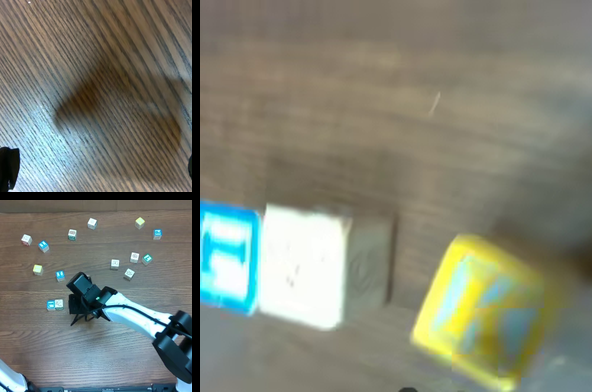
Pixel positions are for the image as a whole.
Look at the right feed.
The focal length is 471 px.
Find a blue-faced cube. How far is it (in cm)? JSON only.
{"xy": [225, 255], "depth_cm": 14.7}
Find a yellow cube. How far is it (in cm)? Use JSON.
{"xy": [485, 313], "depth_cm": 11.0}
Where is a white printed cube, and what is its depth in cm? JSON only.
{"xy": [314, 267], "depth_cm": 13.3}
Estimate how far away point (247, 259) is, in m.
0.143
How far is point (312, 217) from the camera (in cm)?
13.2
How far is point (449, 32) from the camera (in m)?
0.142
